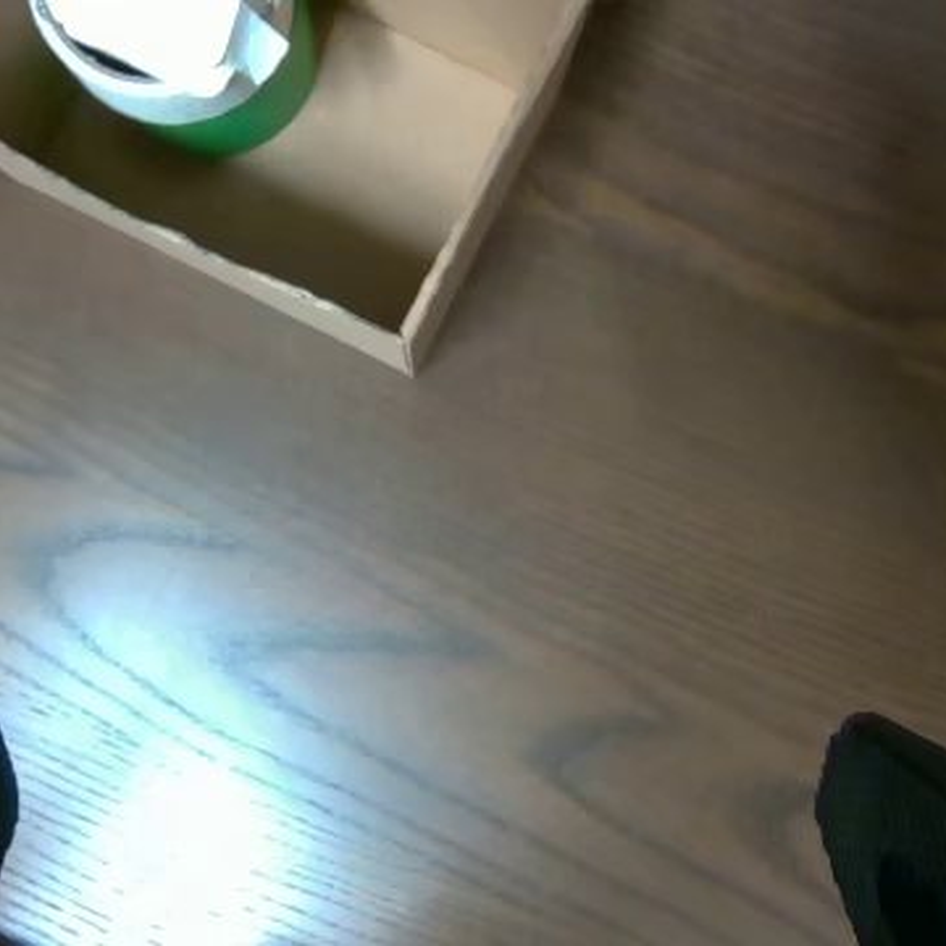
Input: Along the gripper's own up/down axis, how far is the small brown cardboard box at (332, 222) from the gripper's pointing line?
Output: Jog 1.6 centimeters up.
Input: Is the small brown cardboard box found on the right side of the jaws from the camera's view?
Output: no
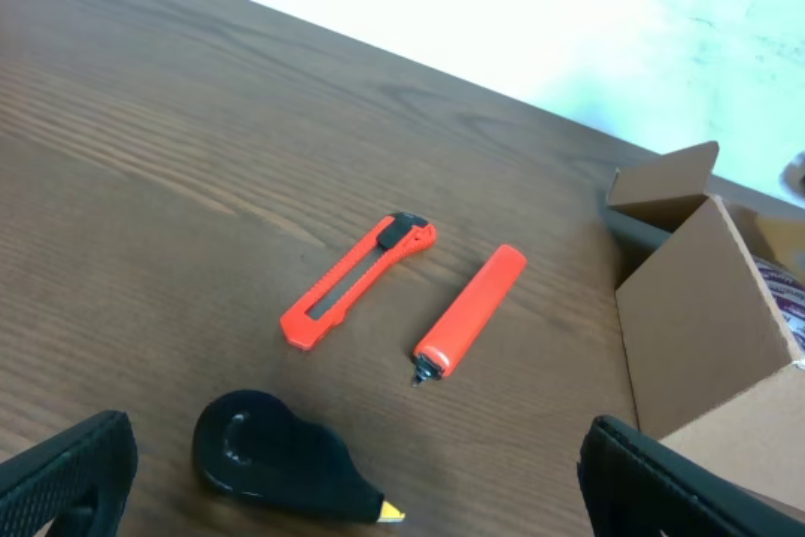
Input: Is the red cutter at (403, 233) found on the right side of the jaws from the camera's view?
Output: yes
